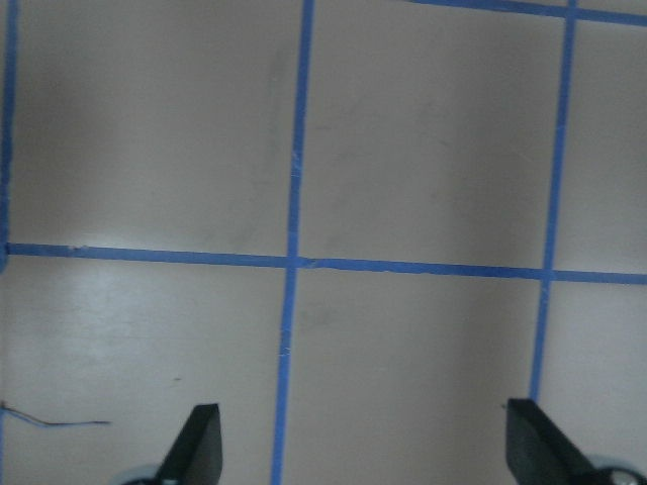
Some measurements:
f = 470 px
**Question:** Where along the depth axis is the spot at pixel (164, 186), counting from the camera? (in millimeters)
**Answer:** 405

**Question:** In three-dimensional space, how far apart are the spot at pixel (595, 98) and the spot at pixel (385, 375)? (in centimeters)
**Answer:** 32.1

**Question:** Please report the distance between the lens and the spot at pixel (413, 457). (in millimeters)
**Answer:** 443

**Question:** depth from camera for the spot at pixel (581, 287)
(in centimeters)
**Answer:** 44.4

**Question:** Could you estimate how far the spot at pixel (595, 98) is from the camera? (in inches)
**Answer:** 17.0

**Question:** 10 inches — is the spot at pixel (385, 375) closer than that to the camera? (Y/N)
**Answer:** N

